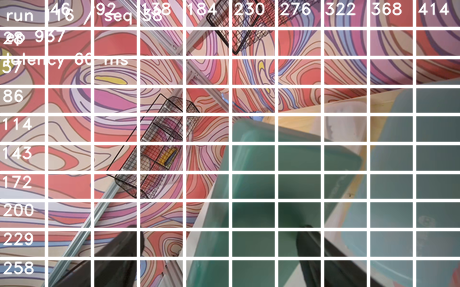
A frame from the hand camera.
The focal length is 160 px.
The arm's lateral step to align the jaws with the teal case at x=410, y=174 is 7.8 in to the right.
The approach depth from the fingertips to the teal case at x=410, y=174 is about 3.1 in.
